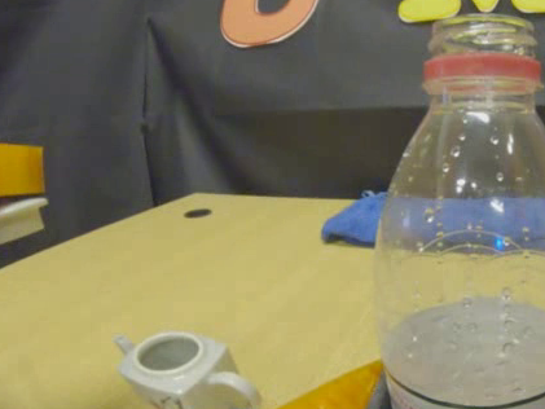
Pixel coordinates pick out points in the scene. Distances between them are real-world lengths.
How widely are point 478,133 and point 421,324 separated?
53mm

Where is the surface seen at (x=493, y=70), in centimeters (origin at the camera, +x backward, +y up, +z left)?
(-8.3, 3.6, -5.0)

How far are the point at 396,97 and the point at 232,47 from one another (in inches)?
18.28

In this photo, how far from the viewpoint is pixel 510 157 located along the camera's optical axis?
0.269 feet

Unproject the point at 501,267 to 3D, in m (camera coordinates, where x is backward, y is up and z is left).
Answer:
(-0.081, -0.017, -0.049)

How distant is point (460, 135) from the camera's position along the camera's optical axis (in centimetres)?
8.8

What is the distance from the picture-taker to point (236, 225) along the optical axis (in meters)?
0.72

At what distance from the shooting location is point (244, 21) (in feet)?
2.96

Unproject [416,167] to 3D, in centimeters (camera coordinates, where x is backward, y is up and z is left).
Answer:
(-9.5, 1.0, -3.4)

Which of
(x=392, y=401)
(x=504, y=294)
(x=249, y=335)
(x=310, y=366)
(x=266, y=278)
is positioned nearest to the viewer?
(x=504, y=294)

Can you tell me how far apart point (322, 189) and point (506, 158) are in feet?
2.46

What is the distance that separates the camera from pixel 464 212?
0.275ft

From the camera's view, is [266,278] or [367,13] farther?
[367,13]

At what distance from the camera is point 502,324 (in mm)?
81

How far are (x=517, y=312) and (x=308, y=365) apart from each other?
0.24 metres

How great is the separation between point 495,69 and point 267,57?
2.748 feet

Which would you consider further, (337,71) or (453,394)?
(337,71)

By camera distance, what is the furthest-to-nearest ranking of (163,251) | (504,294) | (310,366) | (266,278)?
(163,251) > (266,278) > (310,366) > (504,294)

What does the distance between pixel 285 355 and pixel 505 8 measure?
0.62 m

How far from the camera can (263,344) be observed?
33.6cm

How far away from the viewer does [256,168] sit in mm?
938

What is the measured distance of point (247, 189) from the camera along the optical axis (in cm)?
97.8

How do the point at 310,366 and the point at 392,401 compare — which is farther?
the point at 310,366
